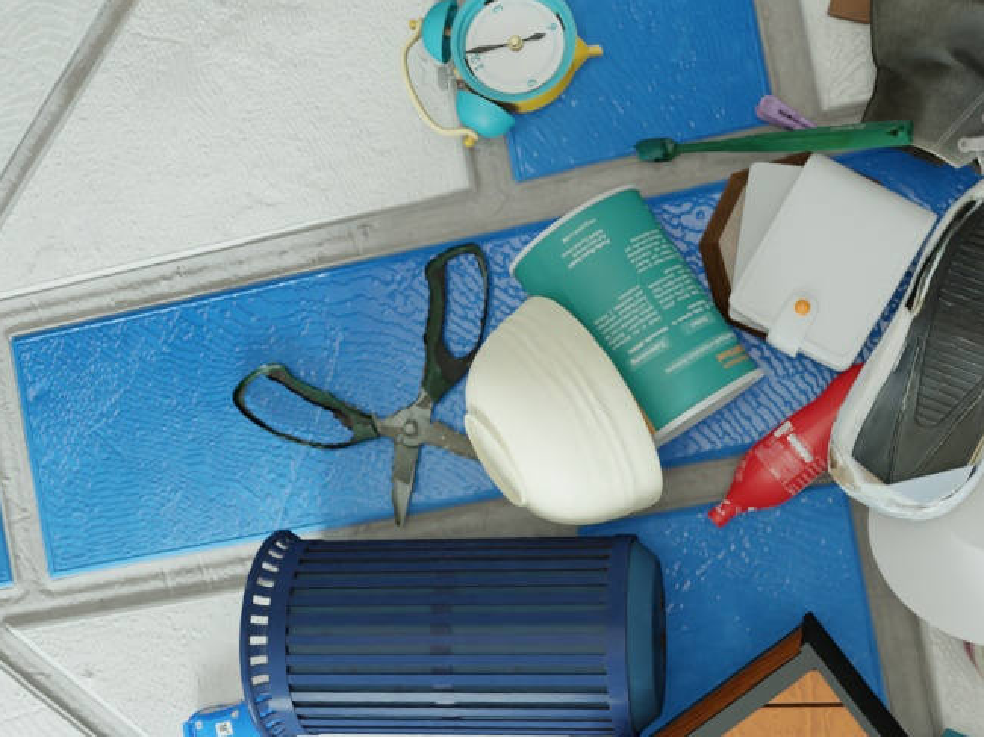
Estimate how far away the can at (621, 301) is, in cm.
88.3
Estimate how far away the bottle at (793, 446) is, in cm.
89.1
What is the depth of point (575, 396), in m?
0.824
